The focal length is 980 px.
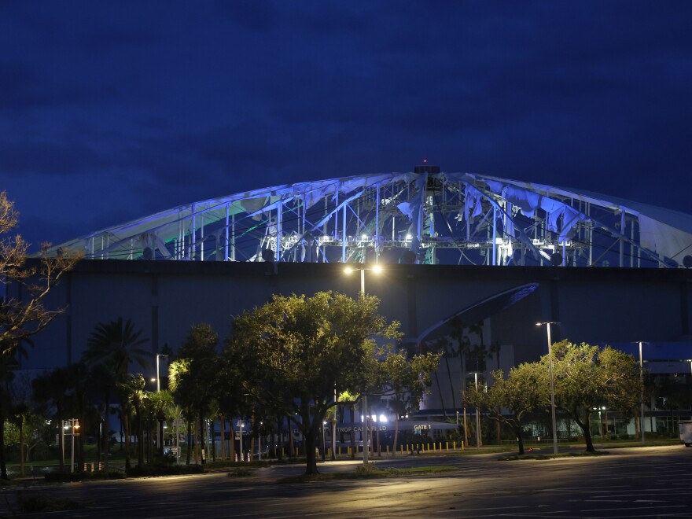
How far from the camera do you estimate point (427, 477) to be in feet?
142

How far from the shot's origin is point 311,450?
49.1 meters

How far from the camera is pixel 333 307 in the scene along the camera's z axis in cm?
5069

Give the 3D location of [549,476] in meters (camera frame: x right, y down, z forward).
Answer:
(8.07, 8.60, 39.03)

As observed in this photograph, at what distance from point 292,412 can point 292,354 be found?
7.79 m

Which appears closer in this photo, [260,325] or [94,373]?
[260,325]

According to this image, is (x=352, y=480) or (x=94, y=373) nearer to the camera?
(x=352, y=480)

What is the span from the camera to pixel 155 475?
61.7m

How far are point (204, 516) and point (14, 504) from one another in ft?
43.5

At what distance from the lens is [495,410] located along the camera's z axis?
77.4 m

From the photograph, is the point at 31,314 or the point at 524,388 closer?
the point at 31,314

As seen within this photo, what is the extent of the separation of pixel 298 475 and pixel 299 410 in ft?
11.6

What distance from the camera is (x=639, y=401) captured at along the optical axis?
256ft

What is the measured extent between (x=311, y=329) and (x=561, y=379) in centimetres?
2923

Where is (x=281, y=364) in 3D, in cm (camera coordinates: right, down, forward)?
(-323, 523, 4894)

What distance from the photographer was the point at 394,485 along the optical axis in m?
37.9

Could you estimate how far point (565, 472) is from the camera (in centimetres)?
4103

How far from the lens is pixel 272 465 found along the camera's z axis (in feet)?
246

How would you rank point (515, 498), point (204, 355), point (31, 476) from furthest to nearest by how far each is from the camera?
point (31, 476)
point (204, 355)
point (515, 498)

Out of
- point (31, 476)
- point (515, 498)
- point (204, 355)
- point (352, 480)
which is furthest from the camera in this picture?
point (31, 476)

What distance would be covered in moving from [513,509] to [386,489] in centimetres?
1136

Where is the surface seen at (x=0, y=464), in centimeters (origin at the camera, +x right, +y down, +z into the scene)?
(-2214, 1312, 6297)

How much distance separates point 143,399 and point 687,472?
1657 inches
